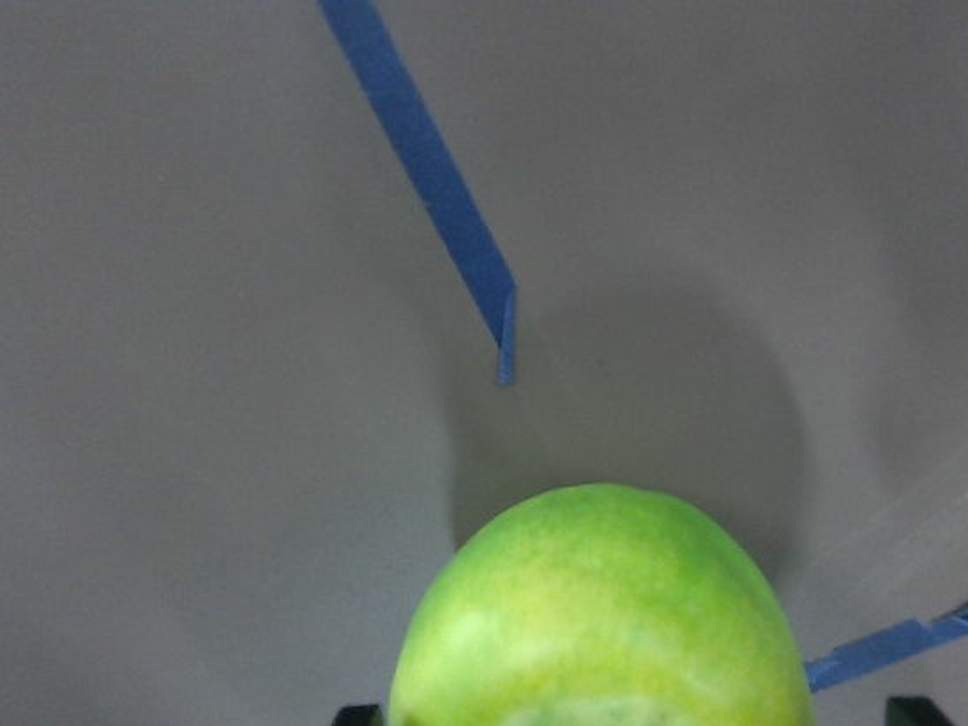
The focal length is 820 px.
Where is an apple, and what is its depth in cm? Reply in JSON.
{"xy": [603, 689], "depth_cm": 13.2}
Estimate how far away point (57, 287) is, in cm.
18.0
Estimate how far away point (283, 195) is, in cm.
17.1
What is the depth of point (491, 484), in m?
0.190
